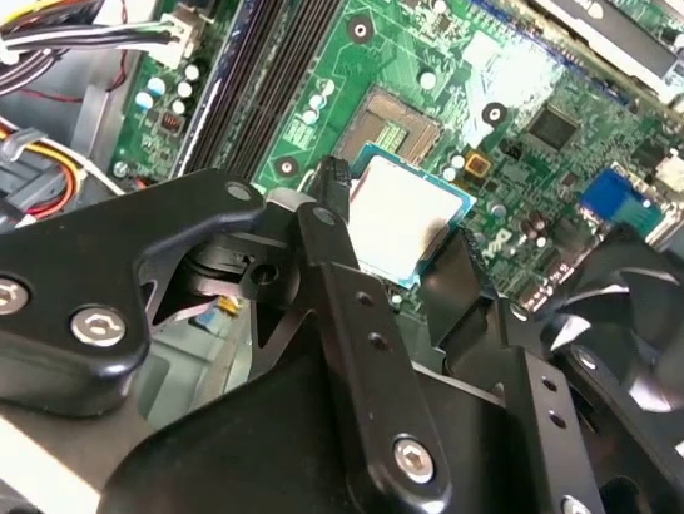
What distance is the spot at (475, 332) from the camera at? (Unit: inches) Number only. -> 5
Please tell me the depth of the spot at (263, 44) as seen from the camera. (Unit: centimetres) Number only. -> 22
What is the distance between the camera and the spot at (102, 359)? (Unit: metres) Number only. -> 0.06
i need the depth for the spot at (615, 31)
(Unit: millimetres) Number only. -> 152
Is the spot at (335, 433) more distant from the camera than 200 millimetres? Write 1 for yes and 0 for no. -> 0
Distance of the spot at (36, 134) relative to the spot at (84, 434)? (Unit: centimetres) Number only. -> 22
